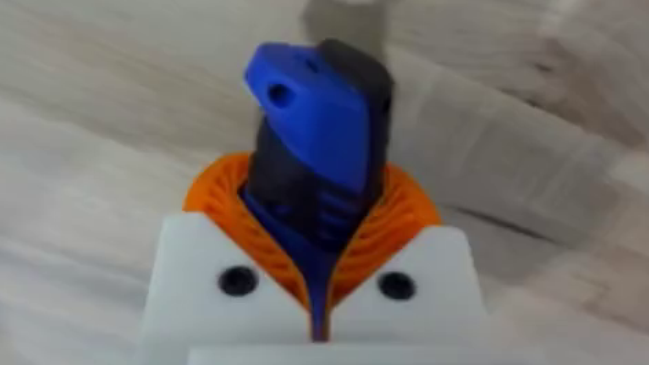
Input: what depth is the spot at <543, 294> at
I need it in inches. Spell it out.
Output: ten inches
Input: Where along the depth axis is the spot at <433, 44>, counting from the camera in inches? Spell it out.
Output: eight inches
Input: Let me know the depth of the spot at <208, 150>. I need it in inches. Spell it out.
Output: nine inches
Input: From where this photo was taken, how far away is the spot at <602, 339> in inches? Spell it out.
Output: eleven inches
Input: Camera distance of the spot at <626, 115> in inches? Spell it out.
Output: eight inches
